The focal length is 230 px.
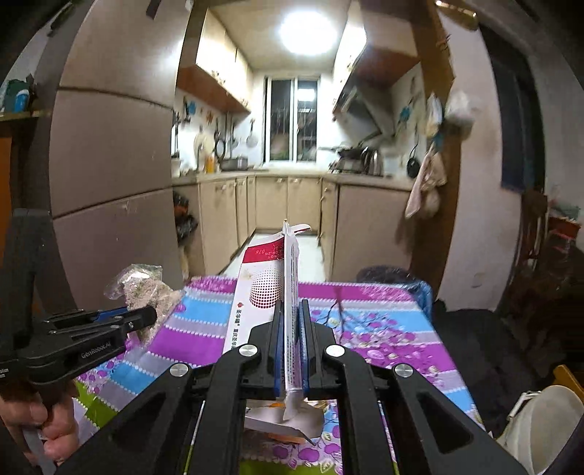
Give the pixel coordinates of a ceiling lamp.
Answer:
[308, 33]

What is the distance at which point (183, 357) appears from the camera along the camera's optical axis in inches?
12.40

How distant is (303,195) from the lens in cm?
268.5

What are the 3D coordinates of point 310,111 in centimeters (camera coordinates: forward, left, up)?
(278.3, -26.8, 199.1)

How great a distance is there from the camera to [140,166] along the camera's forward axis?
0.605 meters

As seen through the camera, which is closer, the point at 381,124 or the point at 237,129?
the point at 381,124

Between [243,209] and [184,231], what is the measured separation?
1.078 meters

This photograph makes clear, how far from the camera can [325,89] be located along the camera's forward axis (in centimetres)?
256.3

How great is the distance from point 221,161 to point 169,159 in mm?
1844

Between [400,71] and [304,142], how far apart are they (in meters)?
1.985

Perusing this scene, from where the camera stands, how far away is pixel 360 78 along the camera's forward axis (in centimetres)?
139.1

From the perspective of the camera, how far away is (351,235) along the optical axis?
1250 mm

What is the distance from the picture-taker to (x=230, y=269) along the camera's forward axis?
1856 millimetres

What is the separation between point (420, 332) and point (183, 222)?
4.154 feet

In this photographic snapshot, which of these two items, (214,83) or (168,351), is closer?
(168,351)

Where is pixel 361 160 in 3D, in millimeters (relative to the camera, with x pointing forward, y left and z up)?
(1468, -498, 639)

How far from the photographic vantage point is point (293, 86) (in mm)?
2636

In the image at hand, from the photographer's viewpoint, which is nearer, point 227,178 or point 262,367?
point 262,367
